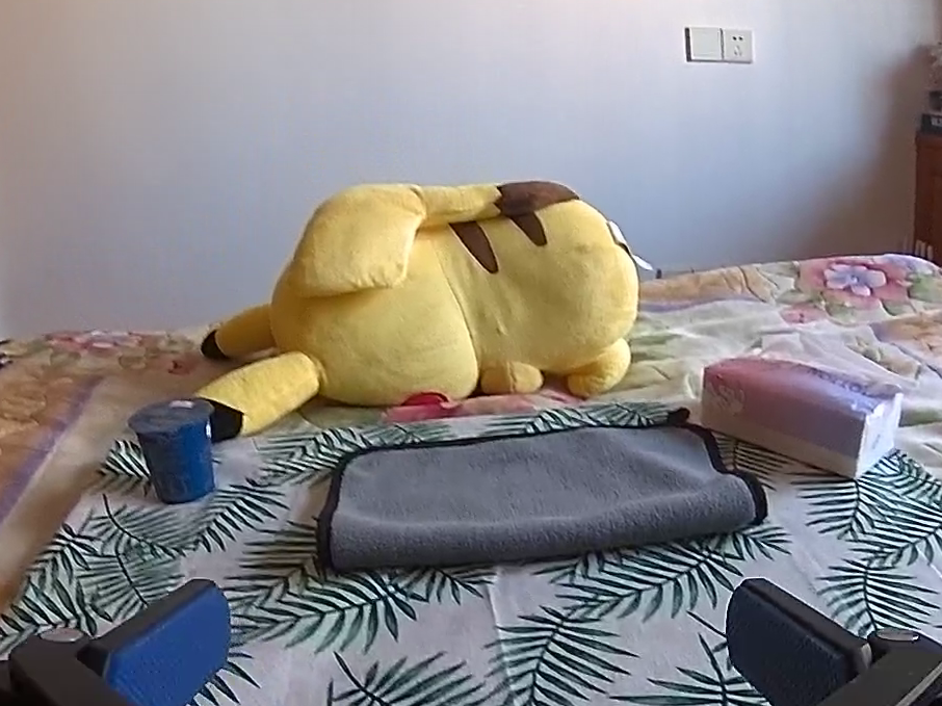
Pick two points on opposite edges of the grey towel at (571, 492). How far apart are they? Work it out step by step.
Physical size: about 28.5 cm
Endpoints: (320, 517), (748, 476)
Size in pixels = sqrt((748 - 320)^2 + (517 - 476)^2) = 430 px
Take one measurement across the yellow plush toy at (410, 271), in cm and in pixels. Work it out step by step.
Physical size: about 21.4 cm
Endpoints: (401, 185), (424, 392)
Size in pixels = sqrt((424 - 401)^2 + (392 - 185)^2) = 208 px
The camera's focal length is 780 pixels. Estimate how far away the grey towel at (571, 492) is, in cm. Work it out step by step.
Depth = focal length * physical size / size in pixels = 780 * 28.5 / 430 = 51.7 cm
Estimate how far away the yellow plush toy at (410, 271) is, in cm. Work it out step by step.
Depth = focal length * physical size / size in pixels = 780 * 21.4 / 208 = 80.2 cm
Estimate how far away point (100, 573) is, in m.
0.475
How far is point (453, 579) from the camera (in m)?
0.466
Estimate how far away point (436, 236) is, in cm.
78.5
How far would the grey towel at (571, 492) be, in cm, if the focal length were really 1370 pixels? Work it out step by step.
Depth = focal length * physical size / size in pixels = 1370 * 28.5 / 430 = 90.8 cm
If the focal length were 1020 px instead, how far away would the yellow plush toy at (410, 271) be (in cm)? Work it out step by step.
Depth = focal length * physical size / size in pixels = 1020 * 21.4 / 208 = 104.9 cm
